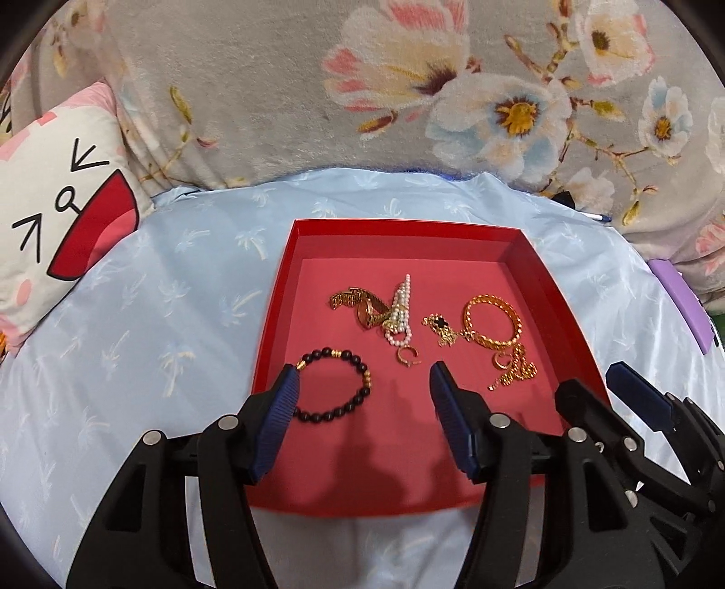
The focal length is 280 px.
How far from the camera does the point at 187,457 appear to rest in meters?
0.061

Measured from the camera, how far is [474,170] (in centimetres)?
37.5

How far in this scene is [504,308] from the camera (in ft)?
0.815

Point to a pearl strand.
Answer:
(401, 313)

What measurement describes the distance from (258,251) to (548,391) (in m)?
0.318

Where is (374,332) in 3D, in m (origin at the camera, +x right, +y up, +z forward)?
(0.010, -0.032, 0.231)

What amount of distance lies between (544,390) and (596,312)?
0.475 feet

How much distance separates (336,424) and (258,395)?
103 mm

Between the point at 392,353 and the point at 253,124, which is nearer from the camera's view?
the point at 392,353

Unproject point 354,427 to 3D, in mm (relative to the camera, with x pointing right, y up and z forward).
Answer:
(-6, -92, 176)

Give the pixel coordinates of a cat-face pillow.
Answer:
(59, 218)

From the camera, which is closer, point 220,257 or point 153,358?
point 153,358

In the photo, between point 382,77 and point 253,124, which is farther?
point 253,124

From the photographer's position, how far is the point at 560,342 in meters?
0.198

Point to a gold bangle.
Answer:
(494, 322)

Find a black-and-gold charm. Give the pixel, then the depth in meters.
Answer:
(442, 329), 0.233 meters

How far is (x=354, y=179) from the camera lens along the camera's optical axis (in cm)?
37.5

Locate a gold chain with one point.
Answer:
(514,369)

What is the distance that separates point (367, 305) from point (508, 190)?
0.294 m

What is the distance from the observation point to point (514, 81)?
239 millimetres

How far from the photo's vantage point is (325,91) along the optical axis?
0.286m

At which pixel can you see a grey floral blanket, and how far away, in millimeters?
(408, 91), 283 millimeters

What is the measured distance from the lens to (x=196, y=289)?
24.9 centimetres
